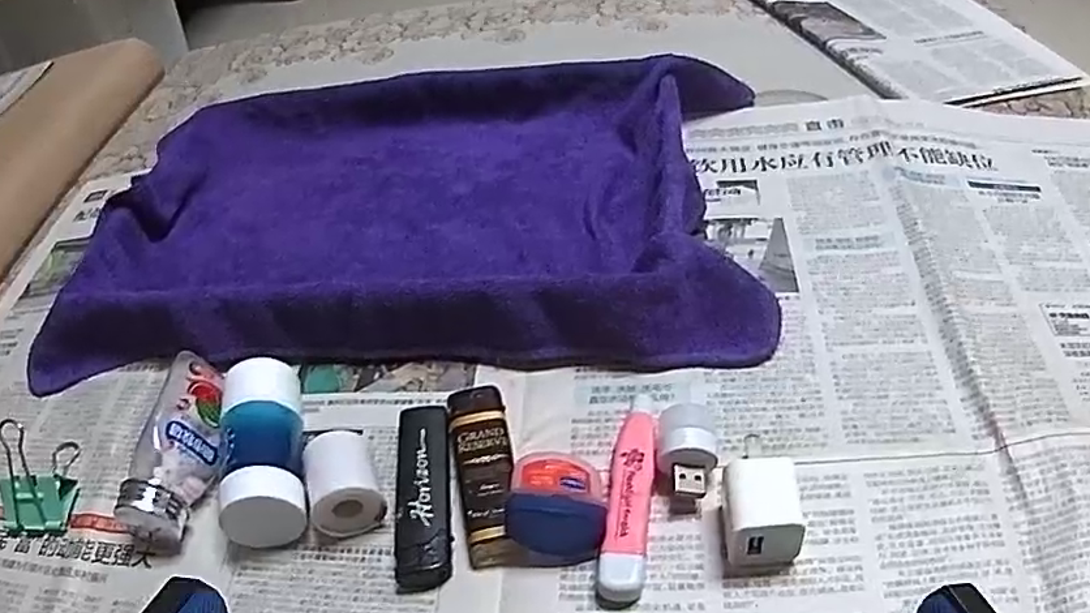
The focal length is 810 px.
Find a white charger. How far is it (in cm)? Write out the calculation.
Position in the image: (763, 518)
Edges: (721, 518), (803, 513)
Size in the image = √((803 − 721)² + (518 − 513)²) = 82 px
Physical size ≈ 2.8 cm
Depth = focal length × physical size ÷ size in the image = 810 × 2.8 ÷ 82 = 27.7 cm
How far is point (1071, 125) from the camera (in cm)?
44.9
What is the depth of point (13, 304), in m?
0.440
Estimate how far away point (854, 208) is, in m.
0.402
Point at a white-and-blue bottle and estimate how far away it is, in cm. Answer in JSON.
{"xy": [264, 453], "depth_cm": 29.2}
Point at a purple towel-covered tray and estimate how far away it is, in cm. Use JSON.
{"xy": [400, 238], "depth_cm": 41.7}
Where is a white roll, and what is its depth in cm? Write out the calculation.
Position in the image: (346, 485)
Edges: (337, 429), (351, 538)
Size in the image = √((351 − 337)² + (538 − 429)²) = 110 px
Physical size ≈ 4.2 cm
Depth = focal length × physical size ÷ size in the image = 810 × 4.2 ÷ 110 = 30.9 cm
